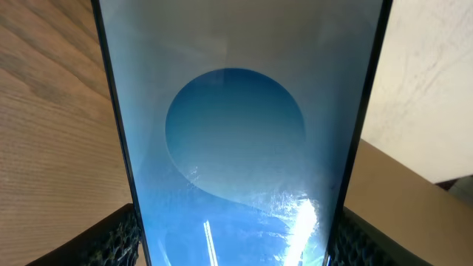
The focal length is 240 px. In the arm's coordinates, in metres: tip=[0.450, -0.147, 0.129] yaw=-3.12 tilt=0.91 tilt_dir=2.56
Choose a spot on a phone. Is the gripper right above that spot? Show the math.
Phone: pixel (240, 74)
Going straight down, the gripper lands at: (235, 218)
Error right in the picture ≈ 0.018 m
Error up in the picture ≈ 0.051 m
Picture right, in the arm's axes = (cos(yaw), sin(yaw)) = (cos(-3.12), sin(-3.12)) = (-1.000, -0.022)
Picture up, in the arm's axes = (-sin(yaw), cos(yaw)) = (0.022, -1.000)
Move = error right × picture right + error up × picture up = 0.018 × (-1.000, -0.022) + 0.051 × (0.022, -1.000) = (-0.017, -0.051) m
New position = tip + move = (0.450, -0.147) + (-0.017, -0.051) = (0.433, -0.198) m
Distance to move = √((-0.017)² + (-0.051)²) = 0.054 m
Lined up (within 0.02 m)? 0.054 ≥ 0.02, so no
